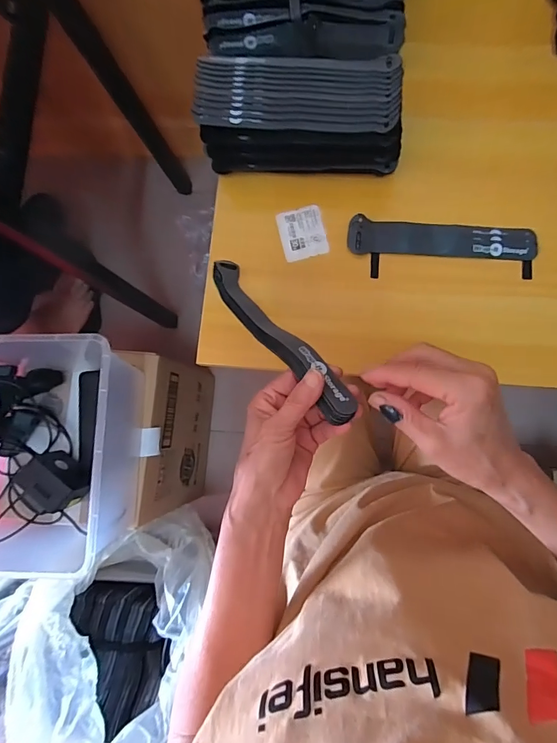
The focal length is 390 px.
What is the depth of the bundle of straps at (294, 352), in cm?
32.6
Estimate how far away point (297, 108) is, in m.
0.377
